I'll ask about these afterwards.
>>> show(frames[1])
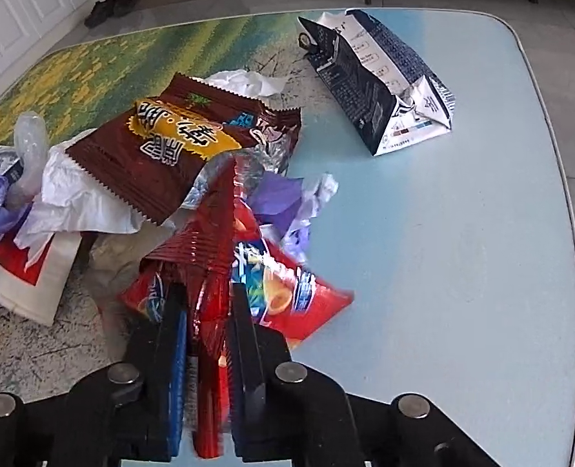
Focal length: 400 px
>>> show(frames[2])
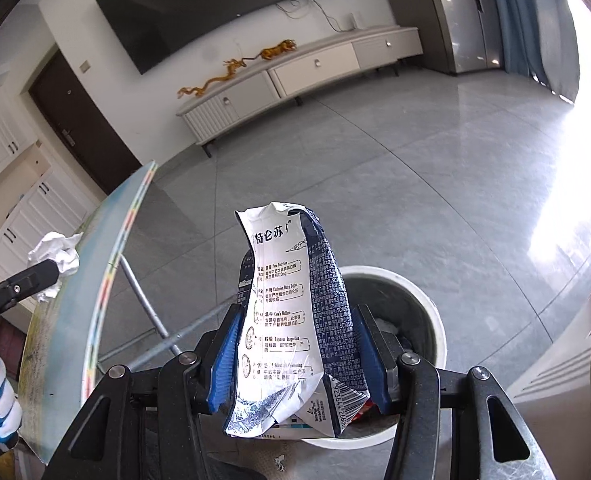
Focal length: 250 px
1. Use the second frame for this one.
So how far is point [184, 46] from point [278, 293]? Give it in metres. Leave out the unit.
1.887
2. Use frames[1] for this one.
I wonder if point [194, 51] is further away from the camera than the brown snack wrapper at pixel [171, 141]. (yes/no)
yes
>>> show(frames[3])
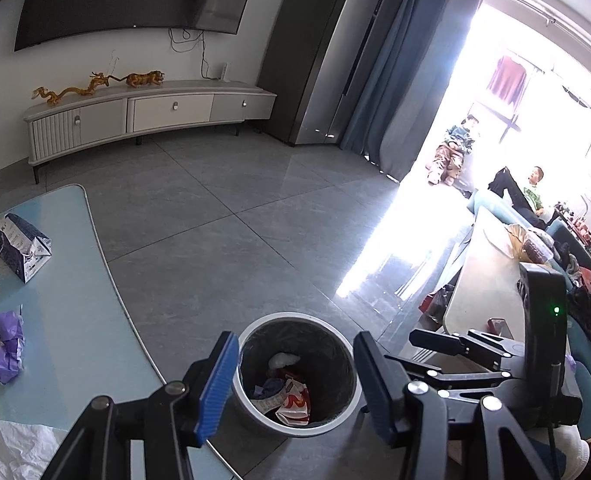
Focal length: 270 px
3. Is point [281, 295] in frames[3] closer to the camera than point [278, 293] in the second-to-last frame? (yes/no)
no
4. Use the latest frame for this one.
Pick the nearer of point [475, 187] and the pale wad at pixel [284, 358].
pale wad at pixel [284, 358]
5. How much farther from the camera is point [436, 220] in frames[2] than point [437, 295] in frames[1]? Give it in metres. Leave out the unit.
0.470
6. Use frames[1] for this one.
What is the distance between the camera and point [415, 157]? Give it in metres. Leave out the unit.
0.202
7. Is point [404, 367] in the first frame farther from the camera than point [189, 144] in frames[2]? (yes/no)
no
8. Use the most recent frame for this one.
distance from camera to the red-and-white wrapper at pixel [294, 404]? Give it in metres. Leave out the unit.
0.458
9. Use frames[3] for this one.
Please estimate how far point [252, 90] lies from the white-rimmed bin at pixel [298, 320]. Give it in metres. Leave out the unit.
1.846
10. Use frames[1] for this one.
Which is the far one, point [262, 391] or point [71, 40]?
point [71, 40]
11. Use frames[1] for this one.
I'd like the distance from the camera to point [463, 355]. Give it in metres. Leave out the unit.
0.142
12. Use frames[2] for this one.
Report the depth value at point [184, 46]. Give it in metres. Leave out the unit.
1.198
